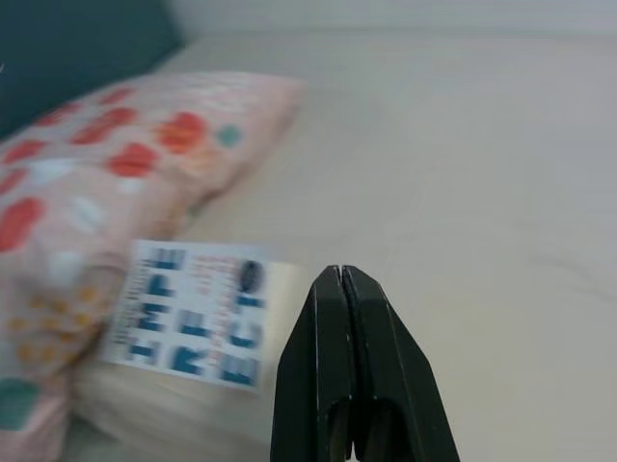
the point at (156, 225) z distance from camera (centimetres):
50.3
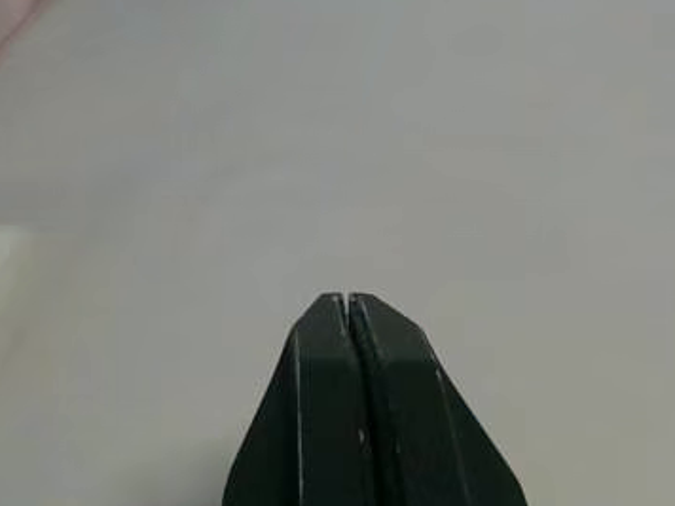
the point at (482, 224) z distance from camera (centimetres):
39.7
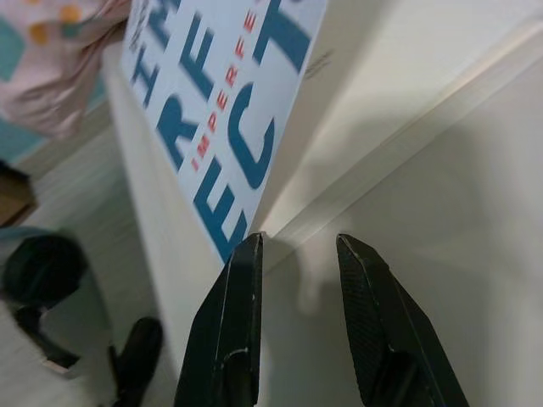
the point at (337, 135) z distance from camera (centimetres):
11.7
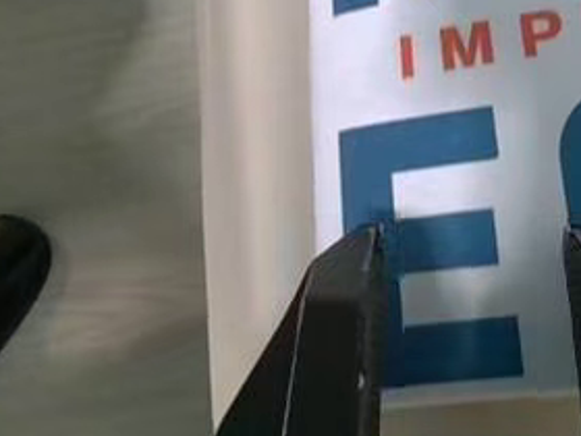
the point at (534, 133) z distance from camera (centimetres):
11.4
